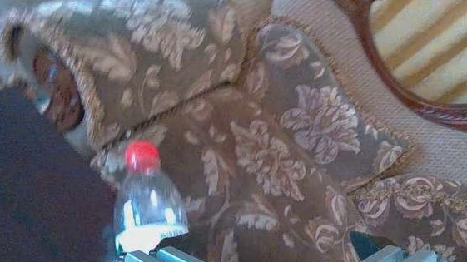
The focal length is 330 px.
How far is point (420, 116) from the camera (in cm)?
126.1
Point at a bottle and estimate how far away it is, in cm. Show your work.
Pixel: (150, 212)
Opposite edges: (117, 198), (179, 195)
Span in pixels = sqrt((179 - 117)**2 + (198 - 195)**2) = 62 px
Physical span ~ 5.4 cm
Distance = focal length * physical span / span in pixels = 330 * 5.4 / 62 = 28.7 cm
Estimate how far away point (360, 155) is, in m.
1.18
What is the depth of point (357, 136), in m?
1.16
